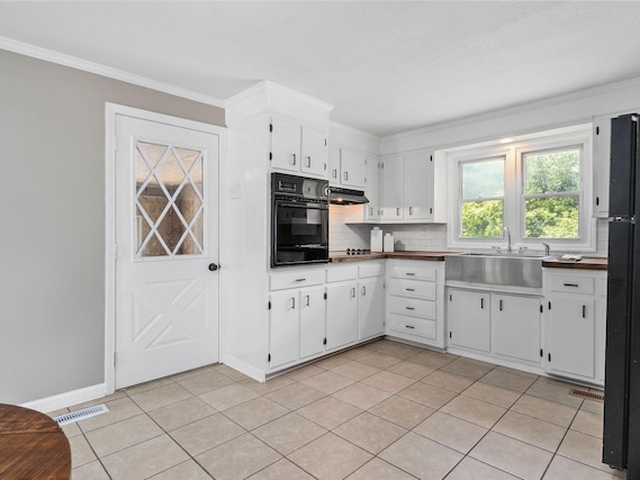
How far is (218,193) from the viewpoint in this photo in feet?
11.7

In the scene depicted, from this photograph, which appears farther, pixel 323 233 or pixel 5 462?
pixel 323 233

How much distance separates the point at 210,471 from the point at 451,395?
71.6 inches

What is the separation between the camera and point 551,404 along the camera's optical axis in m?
2.66

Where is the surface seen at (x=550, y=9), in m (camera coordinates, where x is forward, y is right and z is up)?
(2.05, 1.30, 1.30)

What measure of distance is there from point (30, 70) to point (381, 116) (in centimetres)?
299

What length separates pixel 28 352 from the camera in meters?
2.56

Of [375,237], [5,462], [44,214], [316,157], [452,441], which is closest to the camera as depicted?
[5,462]

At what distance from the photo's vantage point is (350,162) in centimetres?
439

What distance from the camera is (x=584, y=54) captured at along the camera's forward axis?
2.54 meters

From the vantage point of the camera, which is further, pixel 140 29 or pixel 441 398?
pixel 441 398

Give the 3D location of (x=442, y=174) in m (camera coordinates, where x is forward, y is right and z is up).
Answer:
(4.47, 1.50, 0.80)

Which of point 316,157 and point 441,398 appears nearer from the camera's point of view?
point 441,398

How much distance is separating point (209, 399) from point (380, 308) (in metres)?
2.17

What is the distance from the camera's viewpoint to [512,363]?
339cm

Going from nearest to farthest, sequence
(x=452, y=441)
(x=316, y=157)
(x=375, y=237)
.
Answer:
(x=452, y=441), (x=316, y=157), (x=375, y=237)

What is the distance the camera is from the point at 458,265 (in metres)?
3.71

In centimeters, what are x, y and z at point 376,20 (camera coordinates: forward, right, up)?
(219, 34, 131)

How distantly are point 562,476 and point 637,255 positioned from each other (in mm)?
1188

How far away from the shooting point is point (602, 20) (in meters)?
2.14

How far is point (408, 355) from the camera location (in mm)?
3769

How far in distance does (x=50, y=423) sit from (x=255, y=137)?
2693 mm

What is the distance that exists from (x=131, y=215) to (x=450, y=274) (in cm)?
302
